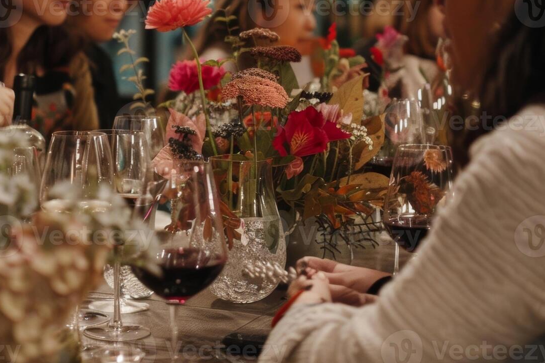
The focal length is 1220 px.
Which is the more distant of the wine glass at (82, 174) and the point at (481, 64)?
the wine glass at (82, 174)

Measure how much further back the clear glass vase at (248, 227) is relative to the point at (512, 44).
0.30 m

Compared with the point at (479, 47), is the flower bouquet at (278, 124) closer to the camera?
no

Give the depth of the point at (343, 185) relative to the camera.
1.59 m

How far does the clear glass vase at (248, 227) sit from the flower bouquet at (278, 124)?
0.17 m

